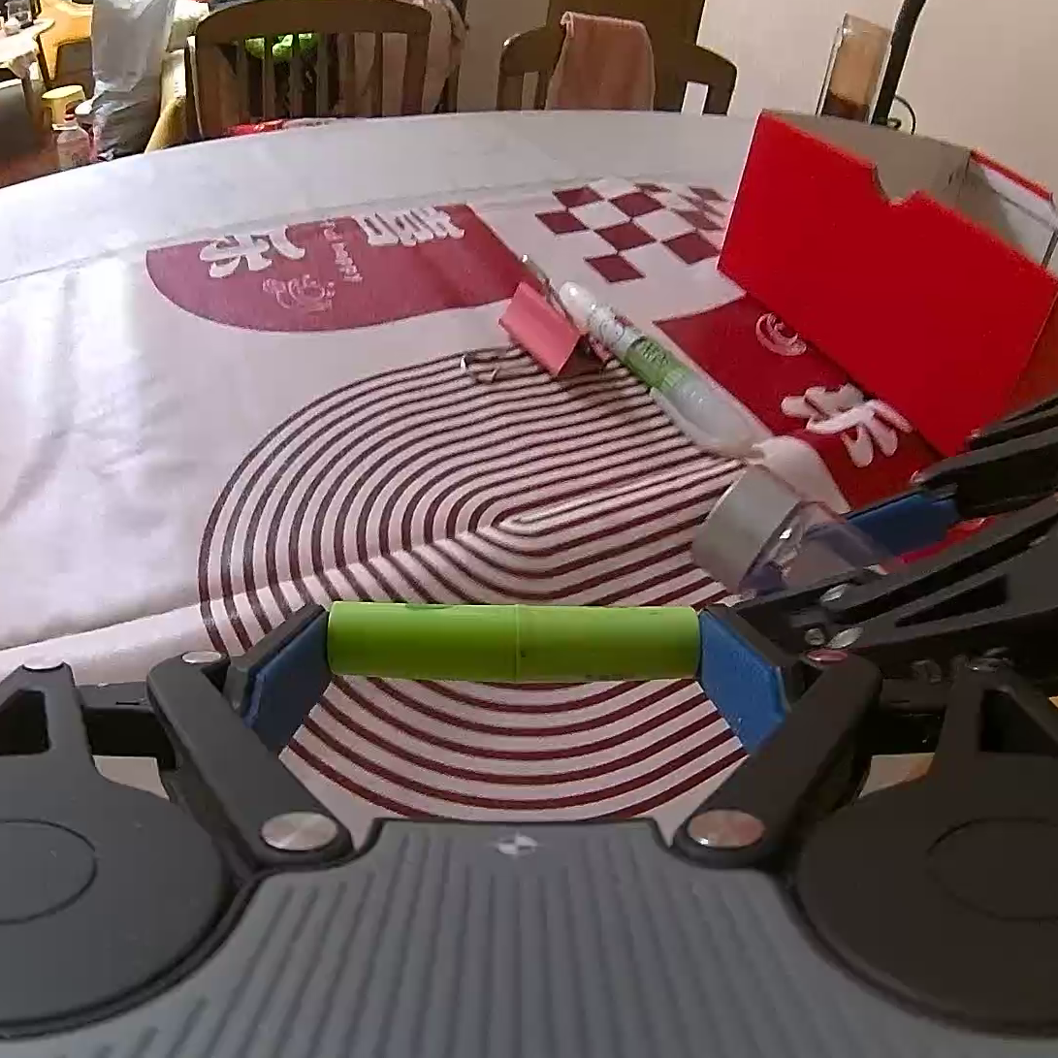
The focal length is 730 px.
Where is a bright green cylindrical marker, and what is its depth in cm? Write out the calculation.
Location: (373, 639)
Edges: (512, 681), (513, 605)
Span in pixels = sqrt((513 - 512)^2 + (681 - 605)^2) = 76 px
Actual span: about 1.5 cm
Distance from the camera = focal length * actual span / span in pixels = 730 * 1.5 / 76 = 14.4 cm
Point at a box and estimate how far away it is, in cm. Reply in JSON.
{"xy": [922, 263], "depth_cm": 29.9}
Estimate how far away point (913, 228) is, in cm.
29.9
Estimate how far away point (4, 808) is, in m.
0.053
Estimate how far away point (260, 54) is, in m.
1.544
